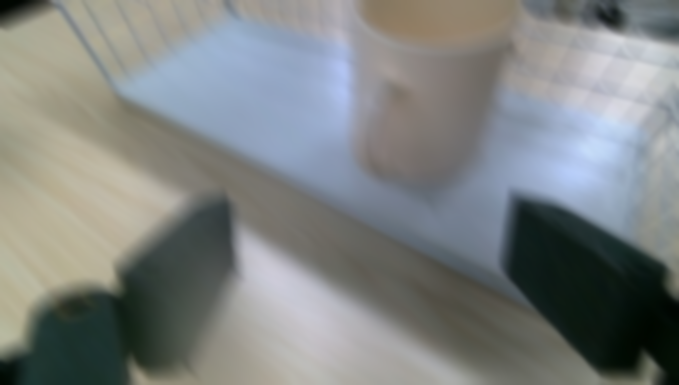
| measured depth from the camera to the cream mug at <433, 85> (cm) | 15 |
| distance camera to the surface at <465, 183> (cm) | 21 |
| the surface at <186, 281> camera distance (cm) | 7 |
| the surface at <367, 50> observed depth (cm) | 16 |
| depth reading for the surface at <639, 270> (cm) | 6 |
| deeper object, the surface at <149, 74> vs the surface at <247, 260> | surface at <149, 74> |
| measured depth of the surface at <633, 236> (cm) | 18 |
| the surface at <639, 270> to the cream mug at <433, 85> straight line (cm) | 11 |
